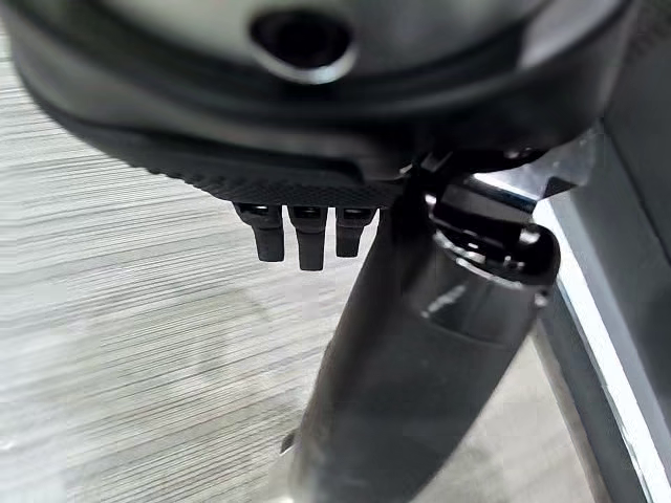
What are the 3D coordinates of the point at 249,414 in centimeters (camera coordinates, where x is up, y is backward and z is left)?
(-27.7, -58.4, 18.7)

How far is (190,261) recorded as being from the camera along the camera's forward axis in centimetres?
61.8

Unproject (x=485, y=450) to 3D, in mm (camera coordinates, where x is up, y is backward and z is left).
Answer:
(-402, -686, -291)

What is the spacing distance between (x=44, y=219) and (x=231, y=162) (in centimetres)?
74.0

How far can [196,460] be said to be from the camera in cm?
54.6

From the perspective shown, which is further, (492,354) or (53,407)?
(53,407)

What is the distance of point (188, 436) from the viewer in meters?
0.550

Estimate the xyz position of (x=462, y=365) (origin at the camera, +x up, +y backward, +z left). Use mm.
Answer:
(-22, -70, -25)

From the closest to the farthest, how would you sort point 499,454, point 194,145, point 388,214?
point 194,145 < point 388,214 < point 499,454

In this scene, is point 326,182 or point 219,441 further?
point 219,441

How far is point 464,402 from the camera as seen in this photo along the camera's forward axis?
7.6 centimetres

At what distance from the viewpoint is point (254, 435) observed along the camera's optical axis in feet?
1.895

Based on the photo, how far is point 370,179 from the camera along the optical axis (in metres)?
0.071

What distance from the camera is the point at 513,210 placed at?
6.8cm

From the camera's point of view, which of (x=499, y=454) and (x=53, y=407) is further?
(x=499, y=454)

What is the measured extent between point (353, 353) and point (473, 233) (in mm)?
44

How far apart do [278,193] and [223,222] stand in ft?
2.039

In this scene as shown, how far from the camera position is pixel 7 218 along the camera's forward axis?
0.560 metres

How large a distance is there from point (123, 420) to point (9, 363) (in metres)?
0.206

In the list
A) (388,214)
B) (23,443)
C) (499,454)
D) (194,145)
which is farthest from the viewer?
(499,454)

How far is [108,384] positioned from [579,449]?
3.253 ft

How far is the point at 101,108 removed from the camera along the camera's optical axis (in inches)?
2.05
